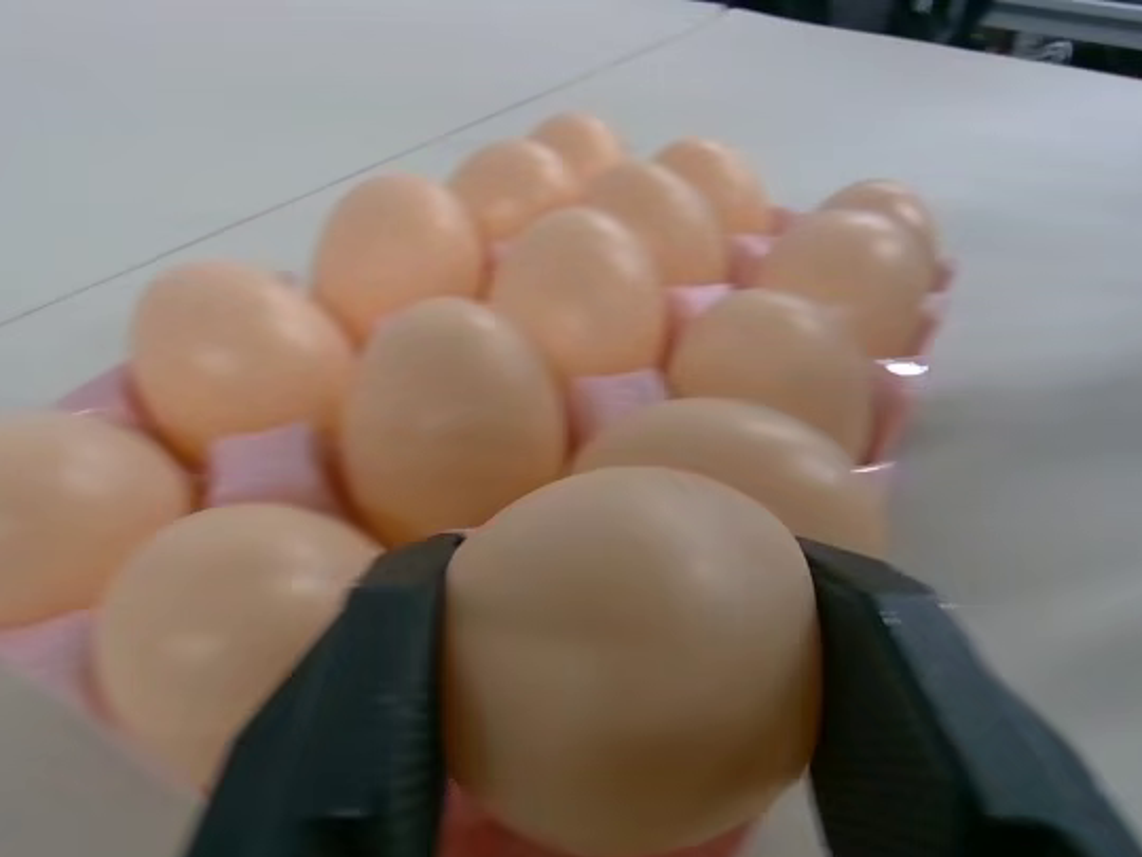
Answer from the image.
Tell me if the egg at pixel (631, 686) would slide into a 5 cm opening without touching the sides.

Yes

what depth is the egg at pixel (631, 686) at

3.0 in

